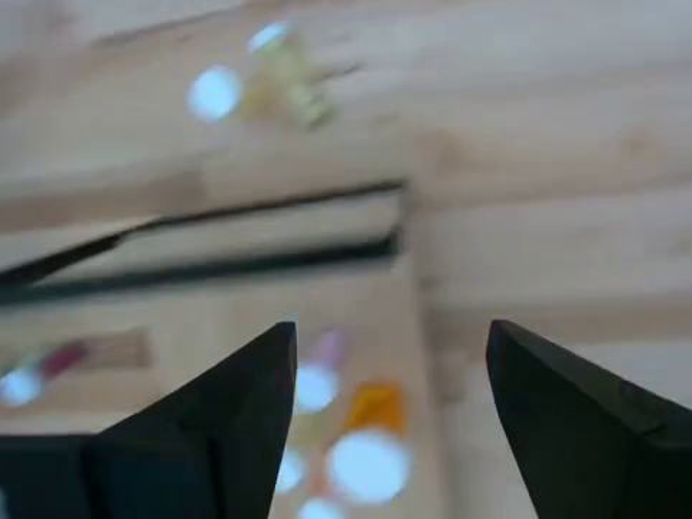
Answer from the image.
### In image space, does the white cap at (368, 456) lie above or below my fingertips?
Below.

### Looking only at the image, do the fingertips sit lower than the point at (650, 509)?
No.

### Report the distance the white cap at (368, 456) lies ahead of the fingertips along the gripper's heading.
Around 11.5 cm.

